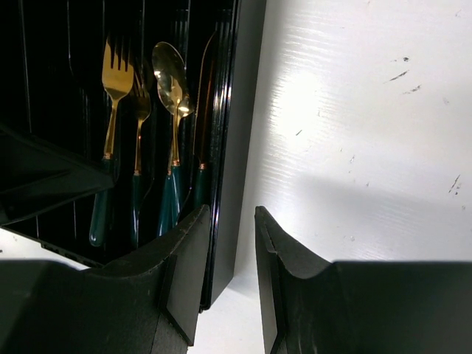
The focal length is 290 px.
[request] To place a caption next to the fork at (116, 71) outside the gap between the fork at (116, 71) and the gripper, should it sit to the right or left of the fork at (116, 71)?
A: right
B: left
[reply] B
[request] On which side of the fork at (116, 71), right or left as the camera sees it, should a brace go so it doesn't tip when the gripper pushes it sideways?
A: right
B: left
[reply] B
